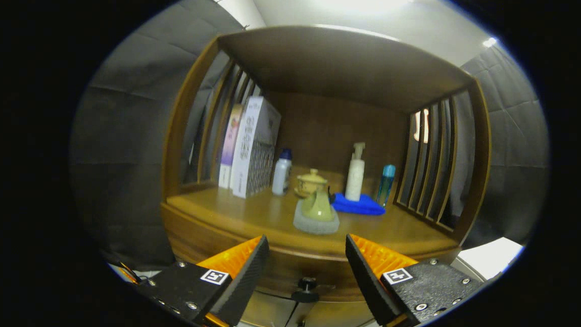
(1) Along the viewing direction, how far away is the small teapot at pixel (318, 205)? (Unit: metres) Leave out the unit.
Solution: 0.249
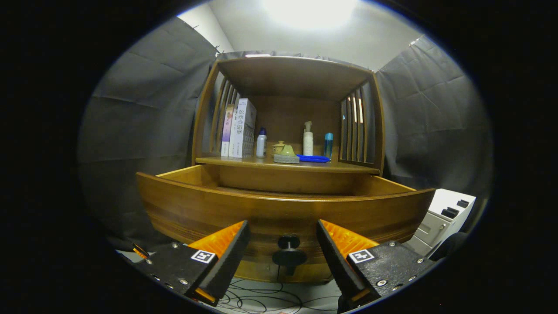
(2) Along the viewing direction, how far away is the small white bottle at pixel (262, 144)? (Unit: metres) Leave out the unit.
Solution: 0.565
